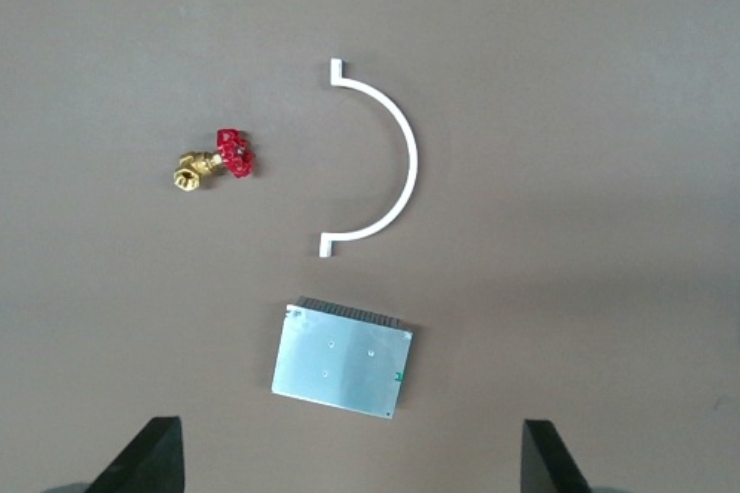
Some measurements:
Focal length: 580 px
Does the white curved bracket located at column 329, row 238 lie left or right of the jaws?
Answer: Left.
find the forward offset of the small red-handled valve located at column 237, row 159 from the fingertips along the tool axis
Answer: 40.8 cm.
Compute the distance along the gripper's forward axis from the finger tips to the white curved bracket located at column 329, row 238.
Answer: 42.6 cm.
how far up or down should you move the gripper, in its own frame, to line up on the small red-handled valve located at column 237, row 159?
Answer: Up 9.9 cm.
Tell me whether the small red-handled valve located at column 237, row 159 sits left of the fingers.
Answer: Yes.
